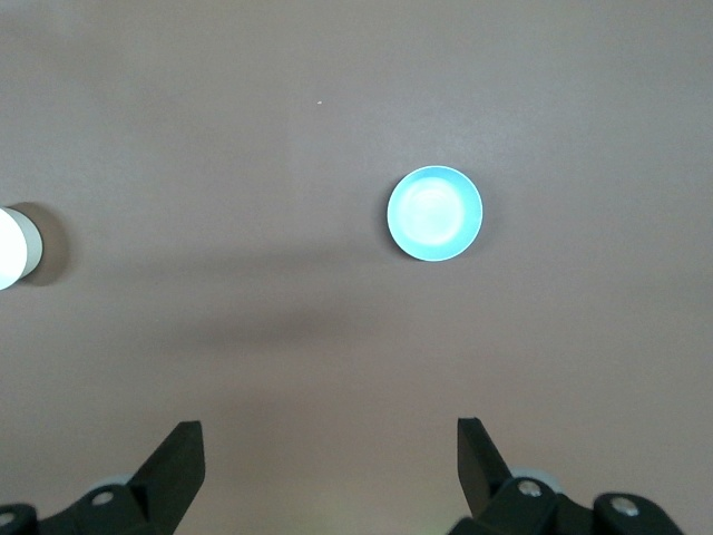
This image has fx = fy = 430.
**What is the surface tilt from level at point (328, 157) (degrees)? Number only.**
0

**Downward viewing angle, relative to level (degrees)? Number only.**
80

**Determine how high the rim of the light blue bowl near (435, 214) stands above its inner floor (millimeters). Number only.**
22

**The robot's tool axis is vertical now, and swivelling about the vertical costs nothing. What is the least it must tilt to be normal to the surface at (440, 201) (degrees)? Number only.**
4

